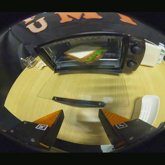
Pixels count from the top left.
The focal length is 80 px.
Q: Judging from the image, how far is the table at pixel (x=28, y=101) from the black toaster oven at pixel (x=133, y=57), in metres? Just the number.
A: 0.522
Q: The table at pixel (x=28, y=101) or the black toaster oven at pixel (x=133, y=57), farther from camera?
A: table
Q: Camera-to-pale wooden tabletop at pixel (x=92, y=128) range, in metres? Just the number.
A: 0.190
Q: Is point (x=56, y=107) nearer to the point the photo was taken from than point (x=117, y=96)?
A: No
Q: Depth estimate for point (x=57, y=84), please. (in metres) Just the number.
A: 0.323
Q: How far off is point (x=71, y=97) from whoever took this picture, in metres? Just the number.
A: 0.267
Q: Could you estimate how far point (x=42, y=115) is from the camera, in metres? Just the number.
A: 0.255
